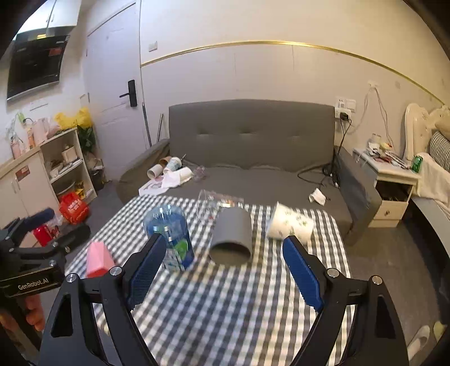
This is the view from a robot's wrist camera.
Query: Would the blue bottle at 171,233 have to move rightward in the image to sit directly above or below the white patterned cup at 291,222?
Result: yes
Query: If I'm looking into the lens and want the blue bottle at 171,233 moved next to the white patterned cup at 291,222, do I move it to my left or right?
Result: left
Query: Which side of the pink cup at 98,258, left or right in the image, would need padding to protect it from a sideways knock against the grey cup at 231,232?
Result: right
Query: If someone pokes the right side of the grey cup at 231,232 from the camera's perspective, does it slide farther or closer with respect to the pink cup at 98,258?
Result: closer
